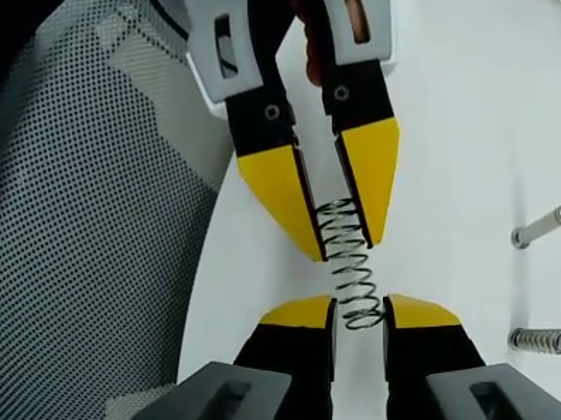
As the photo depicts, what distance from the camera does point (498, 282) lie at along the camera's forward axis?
0.16 meters

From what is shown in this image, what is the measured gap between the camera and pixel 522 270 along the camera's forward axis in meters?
0.16

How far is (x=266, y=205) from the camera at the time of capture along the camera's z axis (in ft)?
0.38

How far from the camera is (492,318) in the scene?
6.06 inches

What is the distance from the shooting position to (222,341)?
0.19 metres

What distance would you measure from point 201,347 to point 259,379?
5.96 inches

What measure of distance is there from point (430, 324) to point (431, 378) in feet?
0.10

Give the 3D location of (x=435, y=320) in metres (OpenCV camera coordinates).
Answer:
(0.047, 0.037, 0.081)

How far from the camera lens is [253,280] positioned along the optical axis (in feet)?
0.66

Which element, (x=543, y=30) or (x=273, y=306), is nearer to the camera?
(x=273, y=306)

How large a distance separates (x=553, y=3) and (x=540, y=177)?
14.44 inches

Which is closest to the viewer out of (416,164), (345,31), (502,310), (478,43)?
(345,31)

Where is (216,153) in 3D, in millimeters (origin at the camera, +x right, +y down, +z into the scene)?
(-60, -50, 271)

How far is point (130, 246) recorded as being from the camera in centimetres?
20.5

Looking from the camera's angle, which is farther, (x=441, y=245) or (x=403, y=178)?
(x=403, y=178)

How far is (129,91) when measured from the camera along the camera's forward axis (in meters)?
0.19

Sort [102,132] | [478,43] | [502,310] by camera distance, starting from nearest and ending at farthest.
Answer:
1. [502,310]
2. [102,132]
3. [478,43]

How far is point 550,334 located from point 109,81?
12.43 inches

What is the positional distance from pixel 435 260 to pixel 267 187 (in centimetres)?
13.1

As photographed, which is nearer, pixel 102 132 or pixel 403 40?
pixel 102 132

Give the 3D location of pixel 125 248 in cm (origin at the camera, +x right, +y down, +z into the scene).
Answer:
(-11.7, 3.1, 20.2)

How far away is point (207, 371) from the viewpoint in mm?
66

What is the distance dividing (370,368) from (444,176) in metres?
0.15
